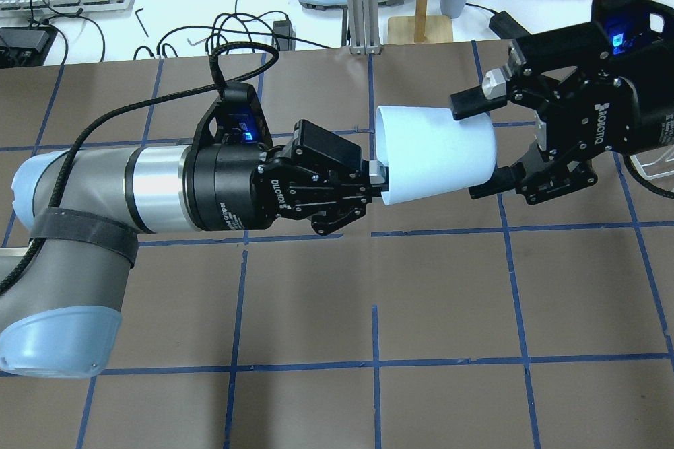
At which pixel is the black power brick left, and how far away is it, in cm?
(19, 39), 123.0 cm
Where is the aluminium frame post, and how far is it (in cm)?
(364, 15), 97.0 cm
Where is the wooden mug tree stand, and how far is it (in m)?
(421, 27), 1.161 m
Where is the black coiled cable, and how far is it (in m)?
(227, 23), 1.228 m
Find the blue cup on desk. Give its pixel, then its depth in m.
(451, 9), 1.181 m
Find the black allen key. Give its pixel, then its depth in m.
(139, 19), 1.283 m
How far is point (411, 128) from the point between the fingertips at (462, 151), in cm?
5.3
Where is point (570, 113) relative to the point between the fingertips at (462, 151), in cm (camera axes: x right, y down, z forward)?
6.6, -1.8, -4.6
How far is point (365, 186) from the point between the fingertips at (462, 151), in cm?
8.3
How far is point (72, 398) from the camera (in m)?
0.793
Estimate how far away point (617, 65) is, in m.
0.319
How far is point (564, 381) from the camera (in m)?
0.756
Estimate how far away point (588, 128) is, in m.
0.338
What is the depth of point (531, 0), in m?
1.218
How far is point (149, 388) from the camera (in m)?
0.790
